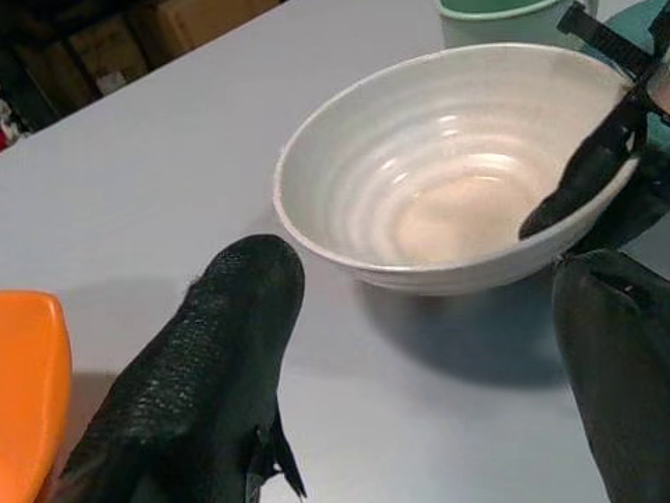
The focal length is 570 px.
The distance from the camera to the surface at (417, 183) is 313 mm.
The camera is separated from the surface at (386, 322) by 271 mm.
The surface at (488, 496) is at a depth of 203 mm.
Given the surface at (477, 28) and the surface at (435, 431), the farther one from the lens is the surface at (477, 28).
